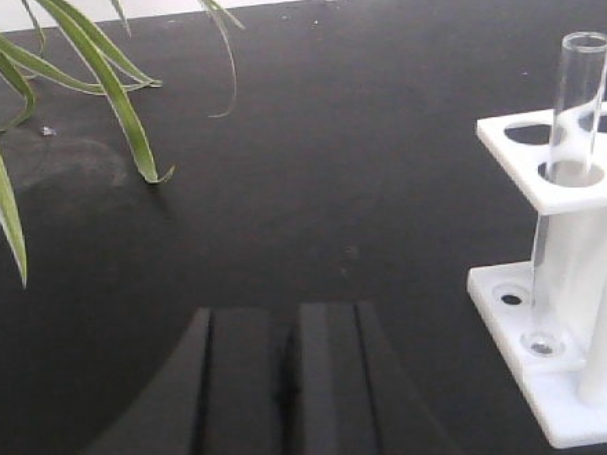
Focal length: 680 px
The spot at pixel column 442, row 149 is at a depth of 472 millimetres.
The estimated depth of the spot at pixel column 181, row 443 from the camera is 79 millimetres.
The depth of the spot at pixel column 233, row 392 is 95 millimetres.
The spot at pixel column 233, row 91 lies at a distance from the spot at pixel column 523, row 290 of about 326 millimetres.
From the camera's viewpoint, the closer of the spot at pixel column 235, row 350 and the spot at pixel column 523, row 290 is the spot at pixel column 235, row 350.
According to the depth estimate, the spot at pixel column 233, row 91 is 578 millimetres from the camera.
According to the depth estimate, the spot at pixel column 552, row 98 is 528 millimetres from the camera.
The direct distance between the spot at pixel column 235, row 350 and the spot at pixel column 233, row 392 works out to 9 millimetres.
